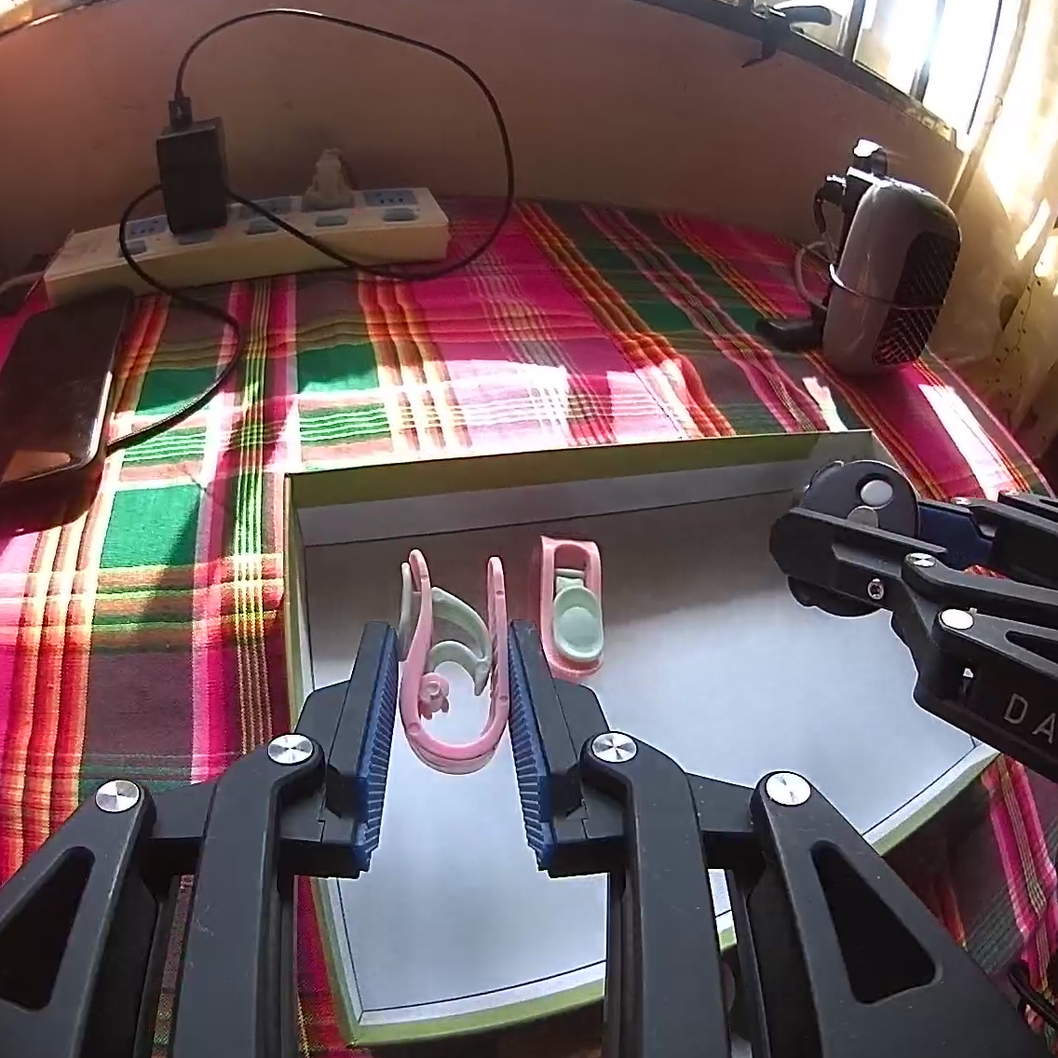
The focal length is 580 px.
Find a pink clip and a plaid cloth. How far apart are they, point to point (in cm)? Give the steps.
Pink clip: pixel (574, 605), depth ≈ 15.3 cm
Plaid cloth: pixel (113, 643), depth ≈ 15.6 cm
Difference in the image plane ≈ 14.2 cm
Depth difference = 15.6 - 15.3 = 0.3 cm
Distance = sqrt(difference in the image plane^2 + depth difference^2) = sqrt(14.2^2 + 0.3^2) = 14.2 cm
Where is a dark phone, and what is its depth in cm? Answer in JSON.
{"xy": [35, 454], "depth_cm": 18.7}
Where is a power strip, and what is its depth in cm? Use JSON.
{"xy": [392, 223], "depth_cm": 31.2}
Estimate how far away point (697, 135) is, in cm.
39.7
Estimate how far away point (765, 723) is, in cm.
15.2
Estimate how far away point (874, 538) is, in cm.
11.1
